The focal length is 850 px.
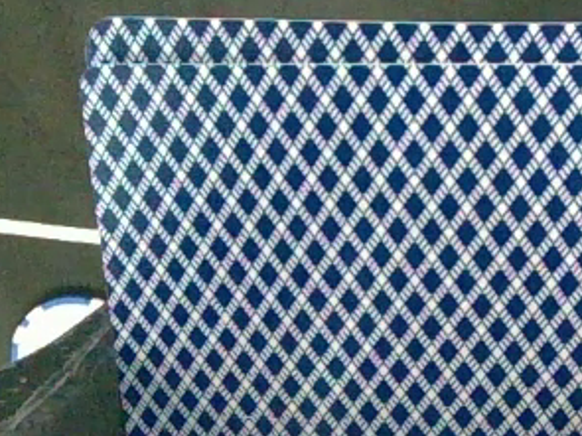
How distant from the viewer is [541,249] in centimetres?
9.6

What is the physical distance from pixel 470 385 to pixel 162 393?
36 millimetres

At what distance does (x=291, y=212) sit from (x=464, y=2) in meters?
0.18

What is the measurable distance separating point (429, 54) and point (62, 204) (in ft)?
0.64

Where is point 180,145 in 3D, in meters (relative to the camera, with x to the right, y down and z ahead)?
(-0.013, -0.009, 0.101)

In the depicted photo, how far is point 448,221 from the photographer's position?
0.318 feet

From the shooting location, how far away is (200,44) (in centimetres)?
9.8

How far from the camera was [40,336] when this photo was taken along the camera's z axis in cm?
27.3

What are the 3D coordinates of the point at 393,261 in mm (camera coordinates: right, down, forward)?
(12, 5, 99)

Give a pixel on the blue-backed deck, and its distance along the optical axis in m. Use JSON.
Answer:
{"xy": [365, 273], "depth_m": 0.100}

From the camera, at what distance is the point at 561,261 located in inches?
3.77

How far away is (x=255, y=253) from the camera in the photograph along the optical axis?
0.335 feet

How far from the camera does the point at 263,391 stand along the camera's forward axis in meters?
0.11

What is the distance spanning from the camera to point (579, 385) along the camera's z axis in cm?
10.0

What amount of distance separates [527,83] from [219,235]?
0.04 meters
